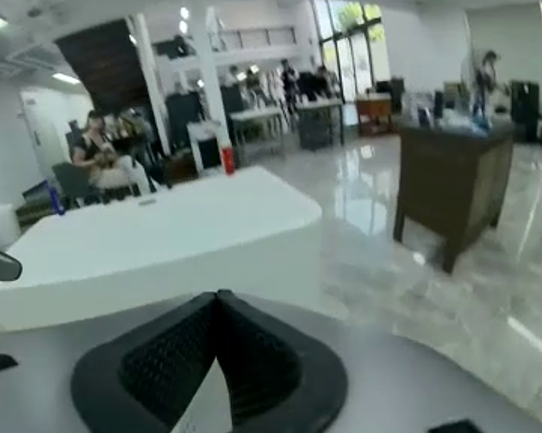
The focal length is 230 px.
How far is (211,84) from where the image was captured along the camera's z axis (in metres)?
2.766

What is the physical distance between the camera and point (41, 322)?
569 millimetres

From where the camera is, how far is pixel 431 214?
123.0 cm

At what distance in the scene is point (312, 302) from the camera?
3.267 feet

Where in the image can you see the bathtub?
(148, 236)

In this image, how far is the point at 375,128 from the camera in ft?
13.393

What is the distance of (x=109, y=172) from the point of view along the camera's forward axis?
1.926m

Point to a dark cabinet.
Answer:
[458,178]
